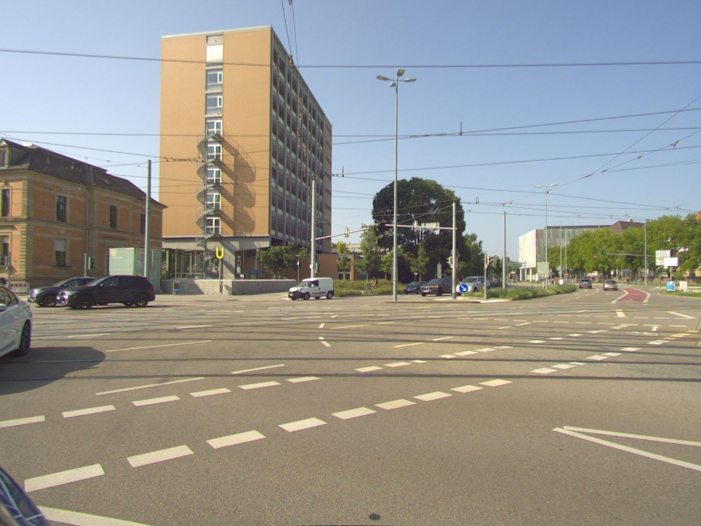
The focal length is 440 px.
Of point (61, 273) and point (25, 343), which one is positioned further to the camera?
point (61, 273)

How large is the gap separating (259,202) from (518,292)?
40.7m

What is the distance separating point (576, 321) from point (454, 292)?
16.2 meters

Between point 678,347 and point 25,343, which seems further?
point 678,347

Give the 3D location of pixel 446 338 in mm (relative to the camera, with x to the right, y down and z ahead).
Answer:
(2644, 2023, 12107)

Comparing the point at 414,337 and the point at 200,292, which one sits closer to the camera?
the point at 414,337

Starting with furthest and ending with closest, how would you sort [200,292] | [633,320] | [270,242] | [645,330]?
[270,242], [200,292], [633,320], [645,330]

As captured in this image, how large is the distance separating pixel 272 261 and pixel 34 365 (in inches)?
2137

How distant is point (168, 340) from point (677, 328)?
1601 centimetres

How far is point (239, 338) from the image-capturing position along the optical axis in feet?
38.7

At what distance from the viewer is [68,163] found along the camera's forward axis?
46.6 metres

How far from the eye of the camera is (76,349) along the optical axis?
32.9ft

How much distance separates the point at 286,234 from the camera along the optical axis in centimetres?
7359

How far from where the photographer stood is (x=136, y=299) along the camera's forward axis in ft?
75.1

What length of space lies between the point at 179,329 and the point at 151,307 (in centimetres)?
1220

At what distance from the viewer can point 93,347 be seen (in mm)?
10284

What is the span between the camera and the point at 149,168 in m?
32.9

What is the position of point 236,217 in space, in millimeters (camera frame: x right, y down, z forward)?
(-16938, -6608, 64870)

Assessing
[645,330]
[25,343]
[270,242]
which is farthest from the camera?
[270,242]

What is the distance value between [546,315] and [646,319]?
369 cm

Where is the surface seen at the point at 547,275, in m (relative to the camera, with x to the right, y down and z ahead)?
(21.76, 1.39, 48.51)

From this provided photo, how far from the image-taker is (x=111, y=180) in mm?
52434

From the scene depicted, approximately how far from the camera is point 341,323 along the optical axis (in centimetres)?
1638
